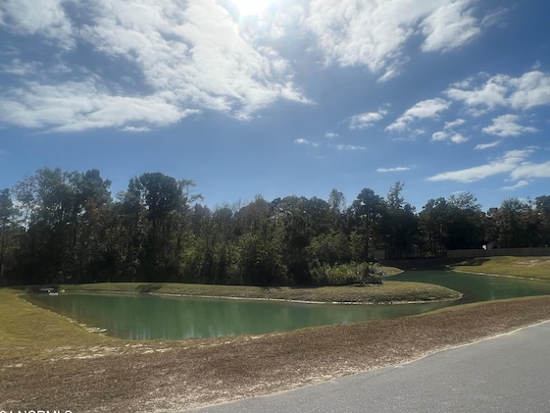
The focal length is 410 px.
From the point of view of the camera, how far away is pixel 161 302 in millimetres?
38627

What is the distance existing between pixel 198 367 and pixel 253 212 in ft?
227

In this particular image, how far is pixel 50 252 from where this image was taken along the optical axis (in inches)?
2499

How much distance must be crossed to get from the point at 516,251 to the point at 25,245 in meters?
86.4

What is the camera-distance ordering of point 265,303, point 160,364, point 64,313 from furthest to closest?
point 265,303
point 64,313
point 160,364

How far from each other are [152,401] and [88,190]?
224ft

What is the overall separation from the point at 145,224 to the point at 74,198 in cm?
1200

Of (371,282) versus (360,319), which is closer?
(360,319)

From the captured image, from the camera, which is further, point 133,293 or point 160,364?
point 133,293

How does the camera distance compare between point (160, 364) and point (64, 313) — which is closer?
point (160, 364)

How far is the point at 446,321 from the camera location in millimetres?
15519

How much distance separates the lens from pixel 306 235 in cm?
4979

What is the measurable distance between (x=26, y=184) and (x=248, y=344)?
65300 millimetres

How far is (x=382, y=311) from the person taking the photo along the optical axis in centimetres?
2816

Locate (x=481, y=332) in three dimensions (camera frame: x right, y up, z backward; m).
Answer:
(6.76, -4.10, -13.13)

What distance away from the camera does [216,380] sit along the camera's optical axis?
331 inches

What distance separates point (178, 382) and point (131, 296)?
40000mm

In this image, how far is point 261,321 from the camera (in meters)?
25.6

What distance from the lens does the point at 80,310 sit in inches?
1269

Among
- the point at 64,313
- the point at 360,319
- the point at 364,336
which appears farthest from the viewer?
the point at 64,313

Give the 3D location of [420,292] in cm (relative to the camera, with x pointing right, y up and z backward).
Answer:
(1228, -731, -3413)

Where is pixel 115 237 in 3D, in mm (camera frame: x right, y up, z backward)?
(-26746, -5264, -69028)

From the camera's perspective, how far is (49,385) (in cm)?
836
